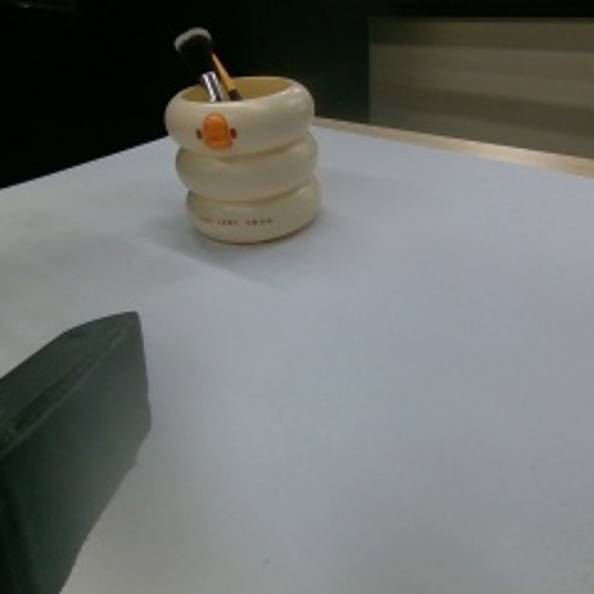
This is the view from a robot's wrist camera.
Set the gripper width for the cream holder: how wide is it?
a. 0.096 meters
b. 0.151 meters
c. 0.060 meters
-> a.
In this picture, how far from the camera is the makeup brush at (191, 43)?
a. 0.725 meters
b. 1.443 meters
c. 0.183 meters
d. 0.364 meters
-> d.
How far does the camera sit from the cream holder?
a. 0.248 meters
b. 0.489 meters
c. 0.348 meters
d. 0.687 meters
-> c.
